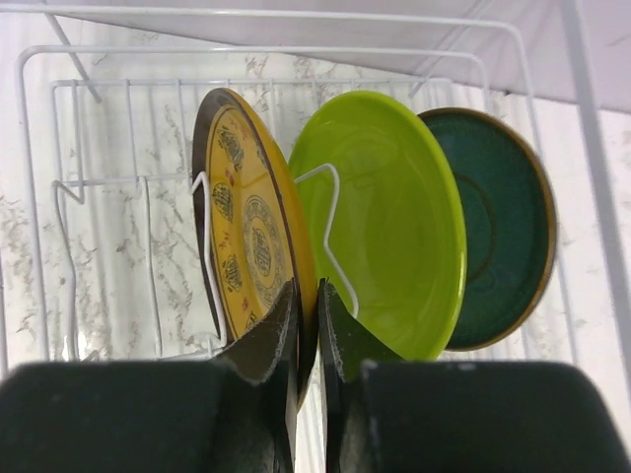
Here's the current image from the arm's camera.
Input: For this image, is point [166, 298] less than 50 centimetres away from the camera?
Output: yep
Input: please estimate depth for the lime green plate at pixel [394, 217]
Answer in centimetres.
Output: About 17.5 centimetres from the camera.
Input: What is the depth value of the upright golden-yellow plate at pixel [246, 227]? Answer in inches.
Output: Maybe 7.7 inches.
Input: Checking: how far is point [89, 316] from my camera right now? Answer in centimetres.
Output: Roughly 24.0 centimetres from the viewpoint.
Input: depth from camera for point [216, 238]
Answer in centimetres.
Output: Around 22.2 centimetres.
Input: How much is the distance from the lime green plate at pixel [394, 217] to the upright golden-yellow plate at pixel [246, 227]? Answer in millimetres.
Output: Close to 74 millimetres.
